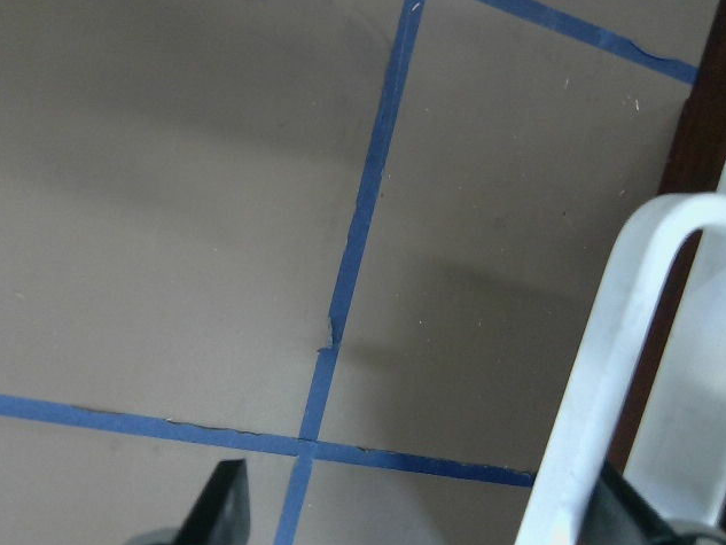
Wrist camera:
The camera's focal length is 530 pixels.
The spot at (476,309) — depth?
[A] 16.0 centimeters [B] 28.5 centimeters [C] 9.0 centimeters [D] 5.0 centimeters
B
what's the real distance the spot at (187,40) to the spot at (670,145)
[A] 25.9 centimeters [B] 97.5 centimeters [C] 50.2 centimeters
A
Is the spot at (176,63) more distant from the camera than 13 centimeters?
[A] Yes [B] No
A
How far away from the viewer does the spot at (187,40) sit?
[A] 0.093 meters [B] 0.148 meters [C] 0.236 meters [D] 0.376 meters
C
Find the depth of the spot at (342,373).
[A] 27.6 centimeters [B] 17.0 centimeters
A
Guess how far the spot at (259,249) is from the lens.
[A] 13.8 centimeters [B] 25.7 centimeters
B
